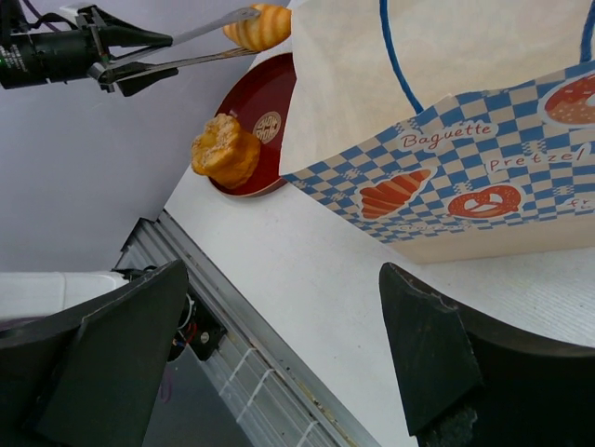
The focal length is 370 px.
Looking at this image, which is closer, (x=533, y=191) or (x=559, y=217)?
(x=533, y=191)

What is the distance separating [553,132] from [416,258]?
241 mm

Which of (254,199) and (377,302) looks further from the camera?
(254,199)

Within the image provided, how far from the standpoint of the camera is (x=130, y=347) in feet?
0.329

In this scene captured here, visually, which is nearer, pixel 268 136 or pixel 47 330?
pixel 47 330

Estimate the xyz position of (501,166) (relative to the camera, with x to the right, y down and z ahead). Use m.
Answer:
(0.132, -0.041, 0.234)

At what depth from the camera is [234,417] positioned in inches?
21.36

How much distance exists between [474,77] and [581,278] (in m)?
0.221

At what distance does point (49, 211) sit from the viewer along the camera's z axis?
0.727m

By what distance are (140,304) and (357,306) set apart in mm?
404

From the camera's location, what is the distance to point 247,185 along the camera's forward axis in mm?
682

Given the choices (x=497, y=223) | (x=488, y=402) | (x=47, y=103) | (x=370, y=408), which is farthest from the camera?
(x=47, y=103)

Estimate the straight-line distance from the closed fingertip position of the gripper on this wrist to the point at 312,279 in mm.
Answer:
393

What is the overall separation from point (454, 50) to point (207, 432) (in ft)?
1.977

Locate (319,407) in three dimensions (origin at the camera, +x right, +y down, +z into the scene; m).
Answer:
(0.028, 0.231, 0.470)

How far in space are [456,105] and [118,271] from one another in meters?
0.633

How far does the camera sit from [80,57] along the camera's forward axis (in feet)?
1.477

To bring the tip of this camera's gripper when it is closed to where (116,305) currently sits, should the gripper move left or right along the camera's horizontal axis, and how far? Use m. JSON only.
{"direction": "left", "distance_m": 0.041}

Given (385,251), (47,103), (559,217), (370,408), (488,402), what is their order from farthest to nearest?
(47,103) > (385,251) > (370,408) > (559,217) > (488,402)

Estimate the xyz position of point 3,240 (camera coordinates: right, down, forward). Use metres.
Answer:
(-0.570, 0.022, 0.696)

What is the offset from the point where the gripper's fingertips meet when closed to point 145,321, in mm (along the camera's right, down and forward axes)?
(-40, 11, -40)

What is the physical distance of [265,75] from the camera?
75.3 centimetres

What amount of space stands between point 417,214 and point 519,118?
116 millimetres

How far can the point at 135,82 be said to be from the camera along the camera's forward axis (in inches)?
18.96

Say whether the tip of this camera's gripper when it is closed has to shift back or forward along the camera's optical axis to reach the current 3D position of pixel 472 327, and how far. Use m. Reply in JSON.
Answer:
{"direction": "back", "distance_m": 0.068}

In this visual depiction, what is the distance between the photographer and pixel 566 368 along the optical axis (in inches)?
1.86

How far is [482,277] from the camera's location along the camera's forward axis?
0.404 m
